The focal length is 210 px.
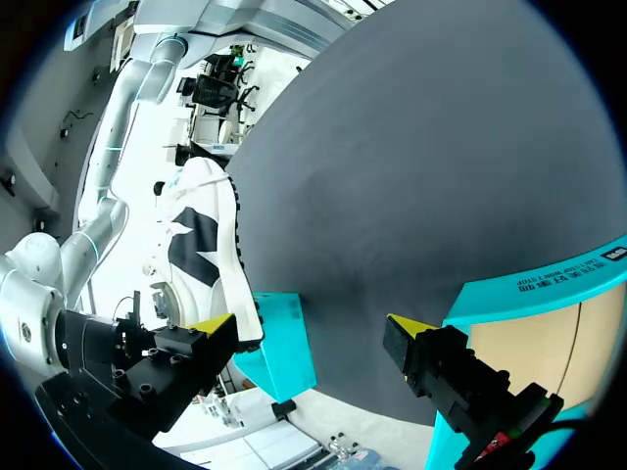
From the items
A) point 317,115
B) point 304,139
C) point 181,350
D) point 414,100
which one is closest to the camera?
point 181,350

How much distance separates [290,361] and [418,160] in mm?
549

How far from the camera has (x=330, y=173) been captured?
440 millimetres

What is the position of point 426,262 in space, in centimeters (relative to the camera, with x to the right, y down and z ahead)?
(18.3, 3.6, 29.2)

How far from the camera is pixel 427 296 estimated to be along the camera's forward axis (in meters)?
0.29

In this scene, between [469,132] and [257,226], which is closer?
[469,132]

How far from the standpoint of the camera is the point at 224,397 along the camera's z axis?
7.086 feet

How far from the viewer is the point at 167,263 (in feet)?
0.58

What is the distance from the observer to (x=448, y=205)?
0.26 m

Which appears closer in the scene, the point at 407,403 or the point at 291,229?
the point at 407,403

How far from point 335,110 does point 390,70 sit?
164 millimetres

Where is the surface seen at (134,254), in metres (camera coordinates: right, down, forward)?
(-2.610, 0.208, 2.224)

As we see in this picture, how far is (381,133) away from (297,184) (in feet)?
0.87

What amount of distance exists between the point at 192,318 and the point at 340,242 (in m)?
0.32

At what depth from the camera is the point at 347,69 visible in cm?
36.7

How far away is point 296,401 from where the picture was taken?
2098 mm

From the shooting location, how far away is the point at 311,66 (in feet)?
1.50

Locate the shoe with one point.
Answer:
[211, 246]
